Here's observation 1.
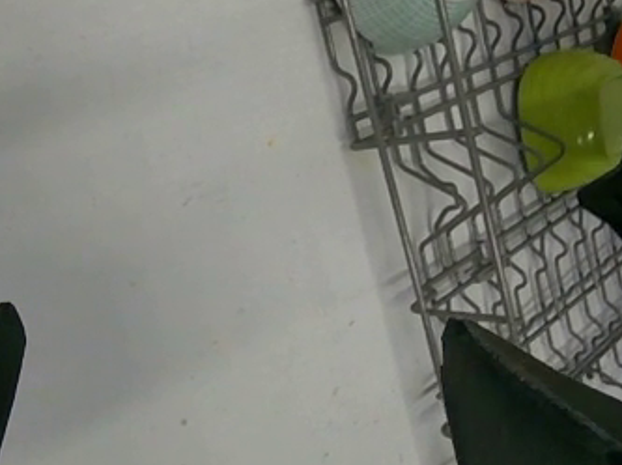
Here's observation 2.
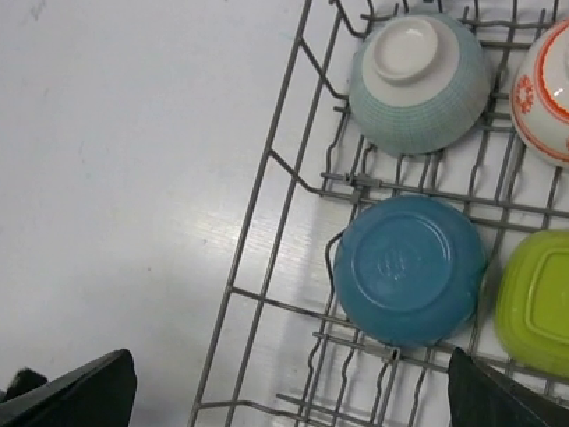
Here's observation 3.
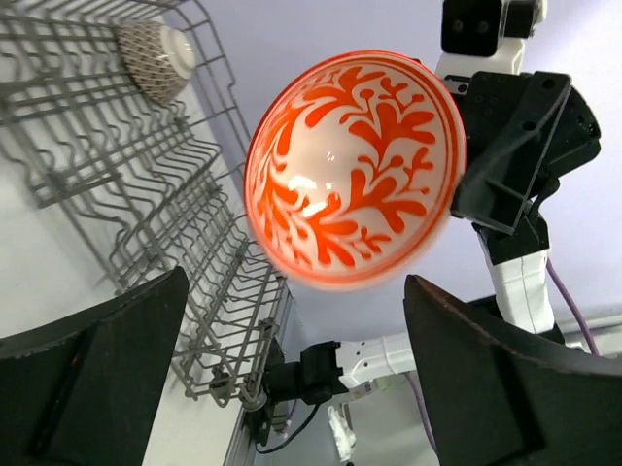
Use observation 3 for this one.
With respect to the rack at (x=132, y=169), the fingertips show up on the right side of the frame.
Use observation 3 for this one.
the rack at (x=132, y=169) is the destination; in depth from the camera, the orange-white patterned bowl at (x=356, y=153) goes farther
